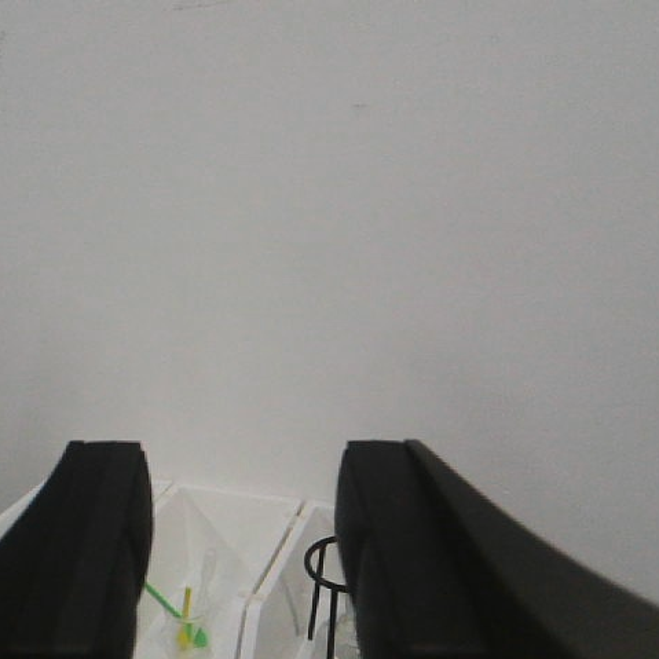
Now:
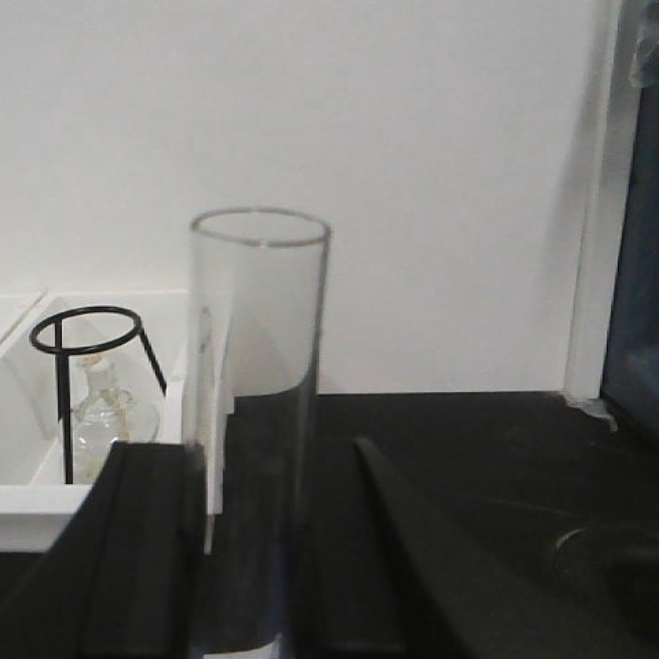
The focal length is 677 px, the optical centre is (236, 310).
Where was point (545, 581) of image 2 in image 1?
out of view
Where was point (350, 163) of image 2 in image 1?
[593, 437]
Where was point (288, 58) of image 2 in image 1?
[539, 347]
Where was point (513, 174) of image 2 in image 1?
out of view
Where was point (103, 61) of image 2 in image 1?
[378, 333]
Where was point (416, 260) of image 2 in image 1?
[656, 531]
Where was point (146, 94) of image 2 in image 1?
[410, 360]
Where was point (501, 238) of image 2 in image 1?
out of view
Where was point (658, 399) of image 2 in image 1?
out of view
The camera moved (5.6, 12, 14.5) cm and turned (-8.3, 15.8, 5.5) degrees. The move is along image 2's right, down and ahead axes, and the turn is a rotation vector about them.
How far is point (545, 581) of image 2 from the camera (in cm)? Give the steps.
In image 1: out of view, so can't triangulate
Depth ≈ 42.5 cm
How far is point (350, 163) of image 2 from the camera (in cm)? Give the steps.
In image 1: (593, 437)
Lens distortion: small
Without the rotation = (593, 437) rotated by (8.3, -15.8, -5.5) degrees = (382, 307)
Disparity in y = 307 - 163 = 144 px
Pixels from centre = 307 - 310 = -3 px
Depth = (focal length · move down - pixels from centre · move ahead) / disparity = (677 · 12 - (-3) · 14.5) / 144 = (8124 - (-43.5)) / 144 = 8167.5 / 144 = 56.7 cm
